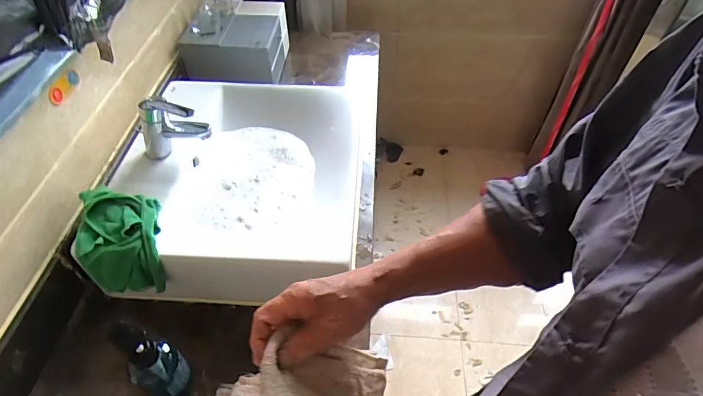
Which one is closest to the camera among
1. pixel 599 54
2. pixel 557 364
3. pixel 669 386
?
pixel 669 386

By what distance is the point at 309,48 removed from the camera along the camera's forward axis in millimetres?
1222

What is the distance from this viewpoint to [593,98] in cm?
174.0

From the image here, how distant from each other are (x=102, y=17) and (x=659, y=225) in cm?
86.2

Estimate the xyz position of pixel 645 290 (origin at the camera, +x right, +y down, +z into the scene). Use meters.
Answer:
(0.143, 0.045, 0.205)

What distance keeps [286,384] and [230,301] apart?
346mm

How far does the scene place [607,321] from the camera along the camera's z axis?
21.8cm

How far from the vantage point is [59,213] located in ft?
2.321

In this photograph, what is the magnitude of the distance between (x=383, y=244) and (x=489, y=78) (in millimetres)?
927

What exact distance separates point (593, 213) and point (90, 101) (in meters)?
0.819

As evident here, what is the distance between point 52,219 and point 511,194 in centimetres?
70.7

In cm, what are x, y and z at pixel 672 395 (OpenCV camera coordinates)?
(14.4, 8.9, 18.9)

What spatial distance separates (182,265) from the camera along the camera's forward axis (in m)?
0.673

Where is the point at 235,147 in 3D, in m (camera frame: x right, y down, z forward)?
(-0.245, -0.107, 0.888)

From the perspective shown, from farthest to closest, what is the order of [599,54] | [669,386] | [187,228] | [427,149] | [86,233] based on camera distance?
[427,149], [599,54], [187,228], [86,233], [669,386]

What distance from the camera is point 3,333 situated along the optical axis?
2.000ft

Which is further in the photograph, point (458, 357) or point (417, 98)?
point (417, 98)

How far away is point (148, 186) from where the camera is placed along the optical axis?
29.93 inches

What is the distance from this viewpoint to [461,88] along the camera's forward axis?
191.7 centimetres

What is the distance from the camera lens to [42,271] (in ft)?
2.191

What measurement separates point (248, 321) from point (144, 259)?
0.196m

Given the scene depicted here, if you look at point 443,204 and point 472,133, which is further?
point 472,133

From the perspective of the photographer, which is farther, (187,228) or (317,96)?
(317,96)
